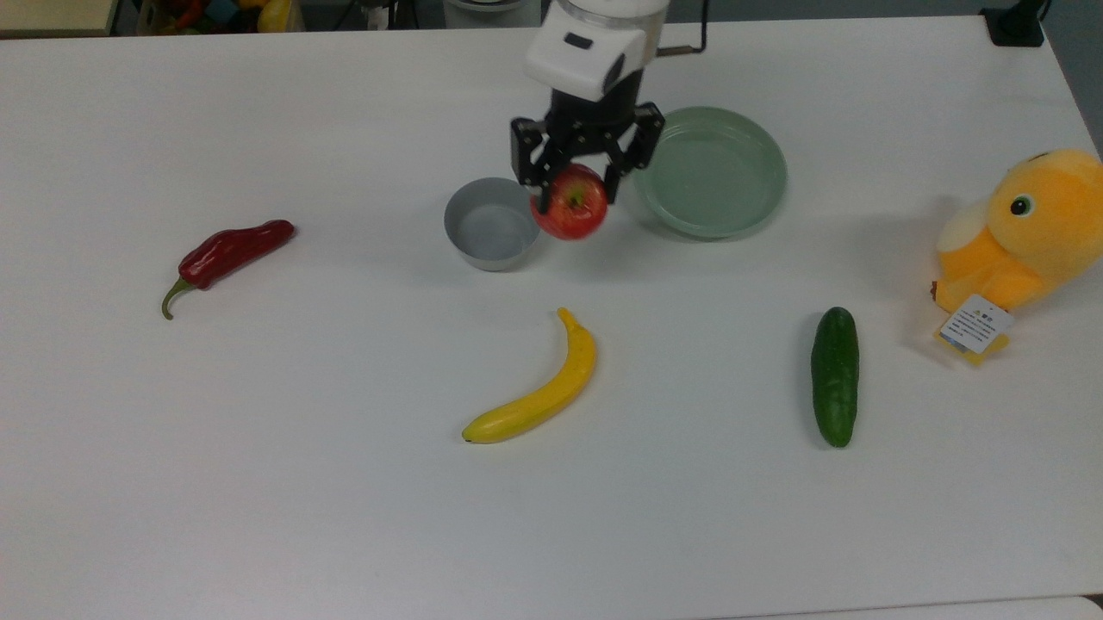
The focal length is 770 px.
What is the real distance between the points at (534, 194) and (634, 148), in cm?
10.8
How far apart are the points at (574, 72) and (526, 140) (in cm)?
11.6
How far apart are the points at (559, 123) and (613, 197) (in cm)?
12.0
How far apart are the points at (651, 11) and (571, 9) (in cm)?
6.0
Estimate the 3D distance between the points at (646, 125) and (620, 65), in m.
0.13
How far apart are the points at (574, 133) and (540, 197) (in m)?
0.08
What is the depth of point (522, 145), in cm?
66.9
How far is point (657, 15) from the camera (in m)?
0.58
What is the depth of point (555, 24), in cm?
57.4
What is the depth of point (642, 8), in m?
0.56
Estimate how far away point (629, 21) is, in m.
0.57
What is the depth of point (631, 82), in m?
0.62
